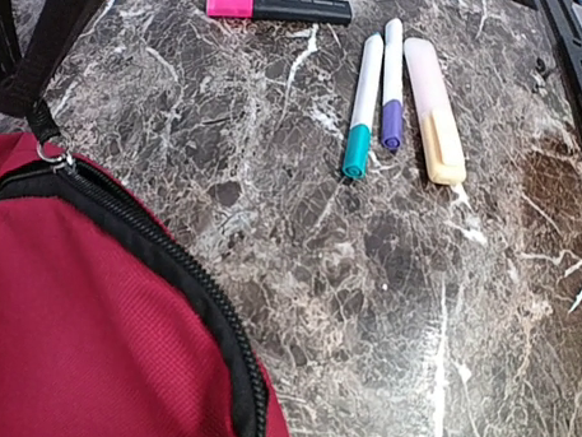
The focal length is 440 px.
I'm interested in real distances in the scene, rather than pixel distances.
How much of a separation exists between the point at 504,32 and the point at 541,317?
253 mm

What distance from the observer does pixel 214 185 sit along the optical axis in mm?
229

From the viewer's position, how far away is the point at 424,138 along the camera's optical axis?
9.84 inches

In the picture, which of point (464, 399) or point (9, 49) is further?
point (464, 399)

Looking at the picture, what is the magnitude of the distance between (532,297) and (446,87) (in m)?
0.153

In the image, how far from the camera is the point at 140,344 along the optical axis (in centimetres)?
12.8

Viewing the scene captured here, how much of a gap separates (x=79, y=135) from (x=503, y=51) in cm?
32.8

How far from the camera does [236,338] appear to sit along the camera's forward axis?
102mm

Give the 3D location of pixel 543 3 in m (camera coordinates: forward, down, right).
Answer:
(0.380, -0.230, 0.276)

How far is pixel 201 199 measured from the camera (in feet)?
0.737

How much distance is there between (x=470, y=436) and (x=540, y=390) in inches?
1.98

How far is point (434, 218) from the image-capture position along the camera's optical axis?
9.29 inches

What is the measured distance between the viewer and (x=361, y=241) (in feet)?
0.735

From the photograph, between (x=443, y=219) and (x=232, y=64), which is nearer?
(x=443, y=219)

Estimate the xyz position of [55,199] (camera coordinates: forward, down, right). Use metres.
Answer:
(0.175, -0.009, -0.105)

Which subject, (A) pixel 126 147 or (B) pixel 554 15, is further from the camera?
(B) pixel 554 15

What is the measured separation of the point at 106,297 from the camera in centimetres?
14.2
